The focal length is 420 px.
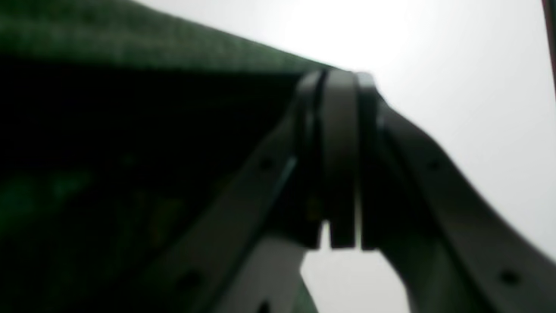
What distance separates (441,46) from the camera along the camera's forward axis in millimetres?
211

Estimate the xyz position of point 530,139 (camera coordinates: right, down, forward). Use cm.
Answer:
(16.8, -1.0, 25.2)

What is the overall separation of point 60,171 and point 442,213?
0.332ft

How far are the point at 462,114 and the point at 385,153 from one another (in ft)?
0.493

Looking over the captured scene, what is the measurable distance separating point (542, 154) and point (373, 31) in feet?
0.546

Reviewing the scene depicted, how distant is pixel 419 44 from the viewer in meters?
0.201

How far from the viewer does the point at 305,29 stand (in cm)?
16.6

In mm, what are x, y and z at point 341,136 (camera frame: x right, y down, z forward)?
(15, -5, 95)

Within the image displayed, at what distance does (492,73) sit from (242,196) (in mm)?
217

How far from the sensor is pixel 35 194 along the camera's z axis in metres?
0.121

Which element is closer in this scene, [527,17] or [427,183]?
[427,183]

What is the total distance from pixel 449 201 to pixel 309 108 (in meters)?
0.042

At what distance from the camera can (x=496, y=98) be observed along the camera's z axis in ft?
0.770

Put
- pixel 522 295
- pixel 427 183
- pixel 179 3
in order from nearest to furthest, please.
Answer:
1. pixel 522 295
2. pixel 427 183
3. pixel 179 3

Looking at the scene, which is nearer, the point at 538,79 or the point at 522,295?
the point at 522,295

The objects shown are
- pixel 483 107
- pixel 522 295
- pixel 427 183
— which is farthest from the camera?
pixel 483 107

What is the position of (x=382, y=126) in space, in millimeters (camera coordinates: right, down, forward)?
(24, -7, 93)

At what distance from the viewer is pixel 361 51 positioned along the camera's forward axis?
0.591 feet

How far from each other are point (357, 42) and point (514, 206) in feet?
0.481

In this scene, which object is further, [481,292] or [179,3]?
[179,3]

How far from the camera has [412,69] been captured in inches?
7.74

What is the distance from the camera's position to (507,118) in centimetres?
23.9

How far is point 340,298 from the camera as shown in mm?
162
